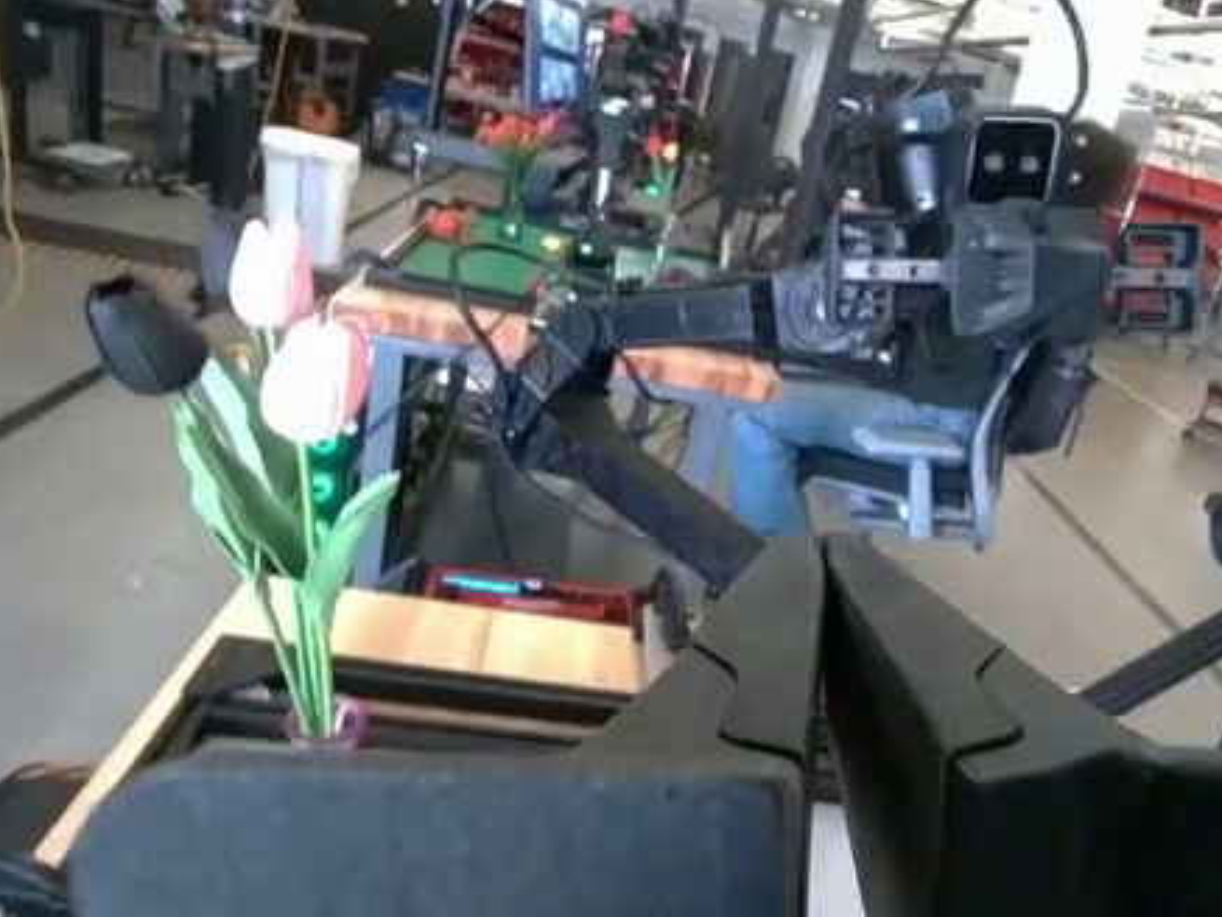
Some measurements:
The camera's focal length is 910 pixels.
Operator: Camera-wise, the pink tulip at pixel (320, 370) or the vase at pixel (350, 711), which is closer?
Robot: The pink tulip.
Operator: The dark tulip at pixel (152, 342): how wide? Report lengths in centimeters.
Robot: 3.2 cm.
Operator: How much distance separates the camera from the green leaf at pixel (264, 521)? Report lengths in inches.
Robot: 13.7 in.
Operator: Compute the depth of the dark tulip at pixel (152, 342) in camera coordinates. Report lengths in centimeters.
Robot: 32.5 cm.
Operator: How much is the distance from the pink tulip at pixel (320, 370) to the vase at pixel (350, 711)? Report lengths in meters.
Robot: 0.226 m.
